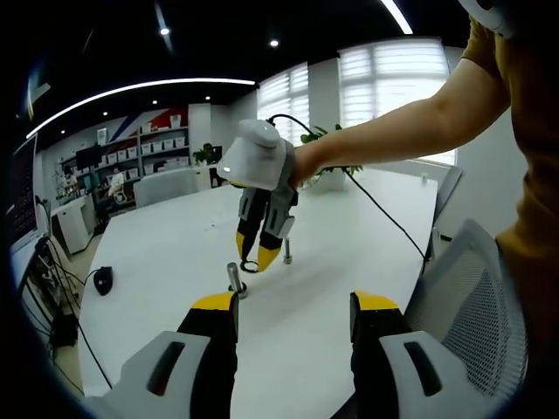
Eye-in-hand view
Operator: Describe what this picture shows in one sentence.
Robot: A person in a room with shelves and windows holds a white and black gripper with yellow tips over a small metal peg and a ring on a white table, seen from between the fingers of another gripper.
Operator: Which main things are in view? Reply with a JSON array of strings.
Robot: ["white table", "hand-held gripper", "metal pegs", "ring", "person's arm", "mesh chair", "black computer mouse", "cables", "potted plant", "shelves", "windows with blinds", "ceiling lights"]
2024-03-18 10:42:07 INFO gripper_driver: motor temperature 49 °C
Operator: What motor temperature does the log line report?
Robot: The log line reports a motor temperature of 49 °C.
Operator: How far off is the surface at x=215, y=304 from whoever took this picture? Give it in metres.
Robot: 0.088
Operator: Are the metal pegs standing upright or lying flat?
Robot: The metal pegs are standing upright.
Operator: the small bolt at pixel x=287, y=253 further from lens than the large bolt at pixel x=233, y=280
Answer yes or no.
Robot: Yes.
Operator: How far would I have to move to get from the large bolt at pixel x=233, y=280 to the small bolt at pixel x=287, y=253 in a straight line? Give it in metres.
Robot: 0.139
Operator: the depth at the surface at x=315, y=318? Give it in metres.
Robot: 0.255
